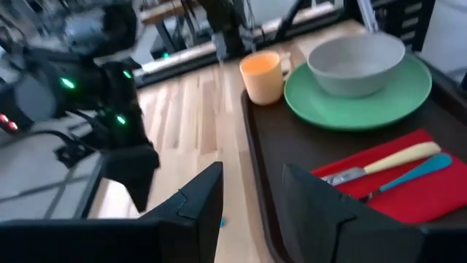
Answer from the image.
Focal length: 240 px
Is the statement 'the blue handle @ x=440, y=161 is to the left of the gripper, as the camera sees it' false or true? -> false
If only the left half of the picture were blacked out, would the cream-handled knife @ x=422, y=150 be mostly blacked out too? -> no
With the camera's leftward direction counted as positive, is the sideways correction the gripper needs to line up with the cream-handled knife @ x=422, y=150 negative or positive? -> negative
